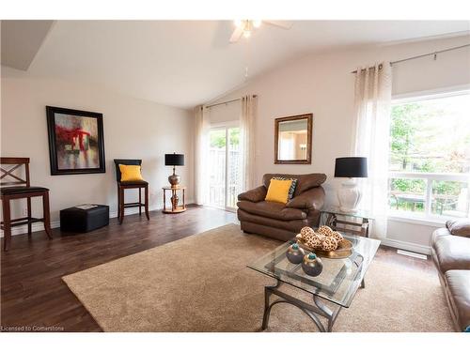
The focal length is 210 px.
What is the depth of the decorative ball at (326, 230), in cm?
188.8
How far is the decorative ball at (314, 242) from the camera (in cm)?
169.6
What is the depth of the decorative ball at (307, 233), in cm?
178.8
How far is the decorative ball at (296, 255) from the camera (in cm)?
157.9
